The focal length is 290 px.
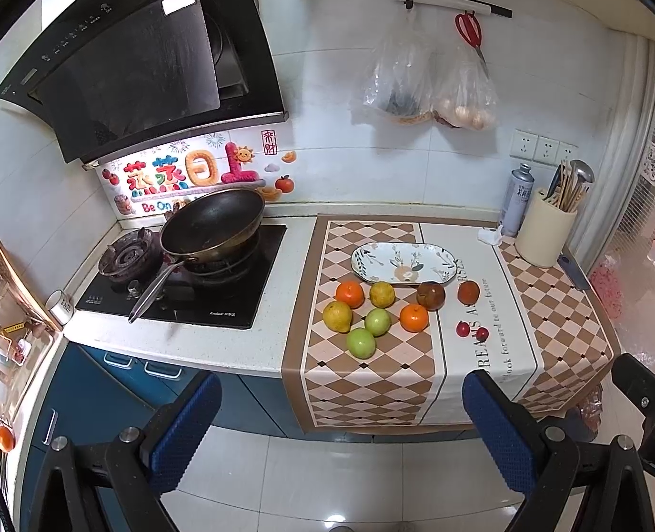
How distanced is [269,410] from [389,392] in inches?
16.08

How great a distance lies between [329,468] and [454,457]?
0.542m

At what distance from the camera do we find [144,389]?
84.4 centimetres

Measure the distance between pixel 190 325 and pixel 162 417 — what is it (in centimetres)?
64.9

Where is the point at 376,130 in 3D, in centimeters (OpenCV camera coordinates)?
(13.2, -38.3, 75.1)

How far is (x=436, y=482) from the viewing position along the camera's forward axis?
89.4cm

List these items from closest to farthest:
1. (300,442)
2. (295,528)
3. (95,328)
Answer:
(95,328)
(295,528)
(300,442)

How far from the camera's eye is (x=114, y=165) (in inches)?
33.67

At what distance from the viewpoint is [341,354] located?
1.862 ft

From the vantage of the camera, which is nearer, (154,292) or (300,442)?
(154,292)

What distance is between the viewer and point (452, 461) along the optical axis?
953 mm

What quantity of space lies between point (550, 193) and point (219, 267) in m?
0.930

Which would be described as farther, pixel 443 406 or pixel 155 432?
pixel 443 406

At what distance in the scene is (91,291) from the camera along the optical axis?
77.2 cm

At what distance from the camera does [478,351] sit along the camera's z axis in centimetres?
53.7

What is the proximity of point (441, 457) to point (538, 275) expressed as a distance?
0.855m

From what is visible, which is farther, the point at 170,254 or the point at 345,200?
the point at 345,200

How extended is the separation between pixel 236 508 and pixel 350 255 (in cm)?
112.8

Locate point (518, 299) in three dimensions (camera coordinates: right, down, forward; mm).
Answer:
(486, 78, 628)

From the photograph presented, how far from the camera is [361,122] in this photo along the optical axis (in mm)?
740

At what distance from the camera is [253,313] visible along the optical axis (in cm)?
65.9

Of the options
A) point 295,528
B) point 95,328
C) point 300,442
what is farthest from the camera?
point 300,442

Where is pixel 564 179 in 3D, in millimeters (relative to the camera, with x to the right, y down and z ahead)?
(640, -251, 577)
